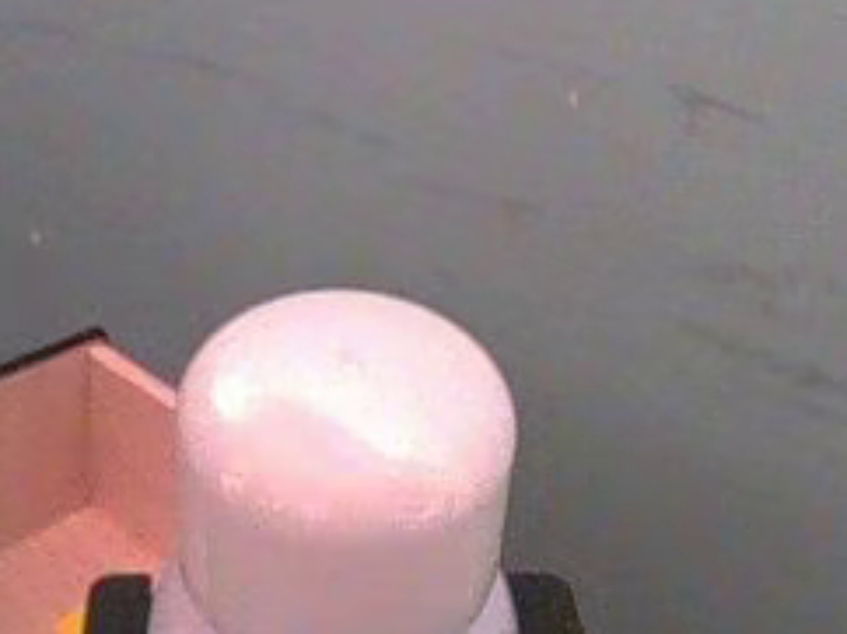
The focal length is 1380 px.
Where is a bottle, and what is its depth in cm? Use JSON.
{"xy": [330, 614], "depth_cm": 13.0}
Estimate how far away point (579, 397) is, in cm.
38.3
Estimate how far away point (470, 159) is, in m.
0.386
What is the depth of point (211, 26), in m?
0.447
